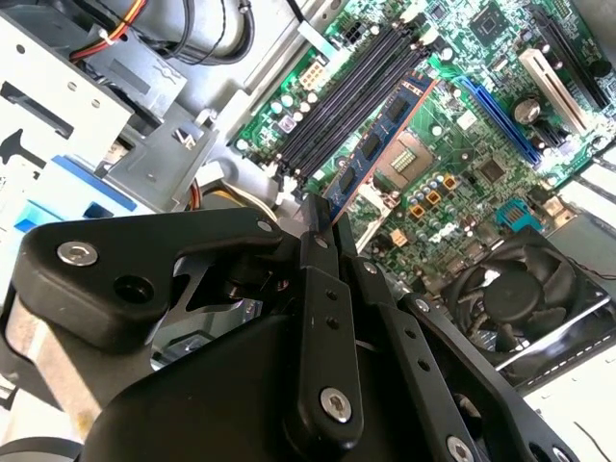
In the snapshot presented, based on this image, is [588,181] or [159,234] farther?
[588,181]

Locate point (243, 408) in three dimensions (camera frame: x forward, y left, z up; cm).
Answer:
(6.2, 1.1, -2.9)

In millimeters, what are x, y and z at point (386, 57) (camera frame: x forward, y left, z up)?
(281, -59, 128)

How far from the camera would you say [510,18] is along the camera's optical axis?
0.904 ft

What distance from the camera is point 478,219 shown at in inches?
14.15

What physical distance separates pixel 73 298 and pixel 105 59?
23.1 cm

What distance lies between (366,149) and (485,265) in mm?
225

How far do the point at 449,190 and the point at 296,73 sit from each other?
0.167 m

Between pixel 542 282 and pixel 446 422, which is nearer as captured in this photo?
pixel 446 422

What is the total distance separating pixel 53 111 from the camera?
0.157 metres

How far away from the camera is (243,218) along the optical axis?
0.111 metres

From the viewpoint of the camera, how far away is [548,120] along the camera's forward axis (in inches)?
12.36

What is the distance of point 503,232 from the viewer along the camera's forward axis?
13.82 inches

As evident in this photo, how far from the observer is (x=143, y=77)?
247 mm

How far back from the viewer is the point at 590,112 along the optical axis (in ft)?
1.016

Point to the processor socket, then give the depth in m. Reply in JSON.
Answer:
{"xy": [409, 162], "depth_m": 0.327}

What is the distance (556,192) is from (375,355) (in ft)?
1.100

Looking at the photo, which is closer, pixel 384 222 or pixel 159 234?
pixel 159 234
